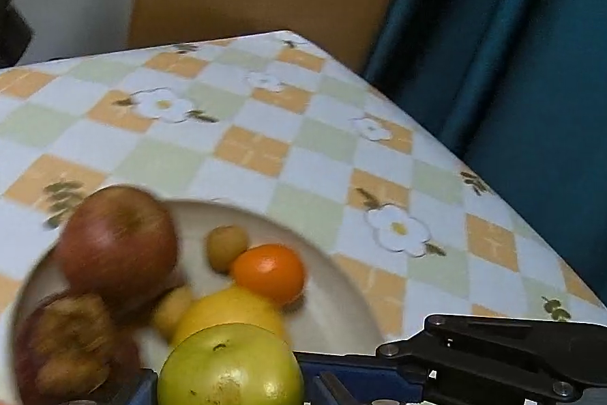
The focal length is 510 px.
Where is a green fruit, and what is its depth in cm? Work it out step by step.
Pixel: (230, 386)
Edges: (157, 385), (302, 392)
Size in the image = sqrt((302 - 157)^2 + (392 - 385)^2) = 145 px
Real size: about 4.0 cm
Distance = focal length * real size / size in the image = 510 * 4.0 / 145 = 14.1 cm
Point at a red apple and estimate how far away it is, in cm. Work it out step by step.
Pixel: (116, 247)
Edges: (65, 224), (174, 267)
Size in the image = sqrt((174 - 65)^2 + (267 - 224)^2) = 117 px
Real size: about 5.6 cm
Distance = focal length * real size / size in the image = 510 * 5.6 / 117 = 24.4 cm
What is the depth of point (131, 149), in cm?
36.9
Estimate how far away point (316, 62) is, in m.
0.558
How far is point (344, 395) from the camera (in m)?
0.125
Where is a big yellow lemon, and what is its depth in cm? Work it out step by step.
Pixel: (230, 306)
Edges: (182, 317), (280, 313)
Size in the image = sqrt((280 - 182)^2 + (317 - 313)^2) = 98 px
Real size: about 4.3 cm
Distance = focal length * real size / size in the image = 510 * 4.3 / 98 = 22.4 cm
